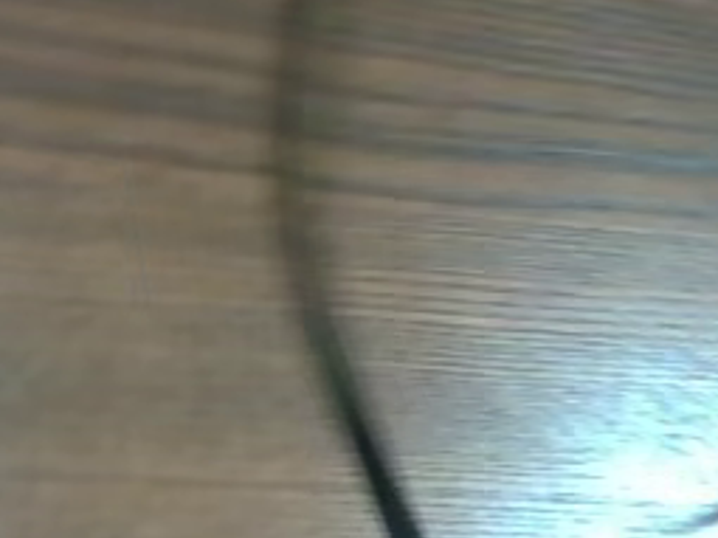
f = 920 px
Along the viewing direction, how far away is the spot at (94, 488)?
A) 0.217 m
B) 1.007 m
C) 0.468 m
A
Give me the depth of the spot at (392, 477).
A) 0.334 m
B) 0.217 m
B
If I'm looking through this camera, how far away is the spot at (378, 392)?
A) 0.111 m
B) 0.210 m
C) 0.395 m
B
What is the distance between the camera and the spot at (471, 263)?
A) 0.200 m
B) 0.416 m
A
What is the Euclidean distance between the spot at (392, 477) and the spot at (378, 392)?
A) 0.022 m
B) 0.041 m
C) 0.076 m
A
Tell me the distance from the viewpoint to the spot at (147, 454).
A) 0.215 m
B) 0.336 m
A
What's the z-distance of the spot at (603, 263) from the camera?
A) 0.072 m
B) 0.200 m
C) 0.333 m
D) 0.120 m
B
Tell me the distance from the viewpoint to the spot at (254, 384).
A) 0.561 m
B) 0.343 m
C) 0.209 m
C
